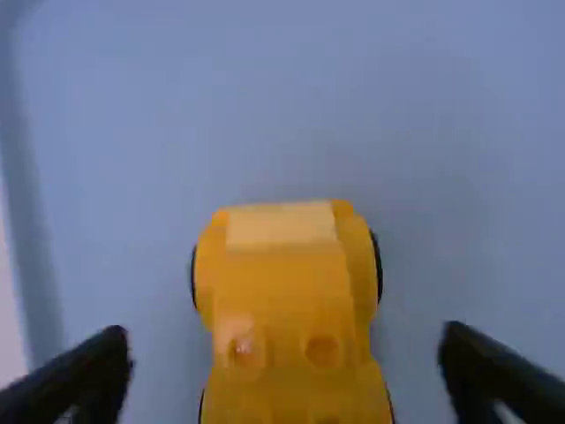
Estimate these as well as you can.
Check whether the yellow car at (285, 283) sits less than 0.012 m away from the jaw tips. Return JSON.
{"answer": false}
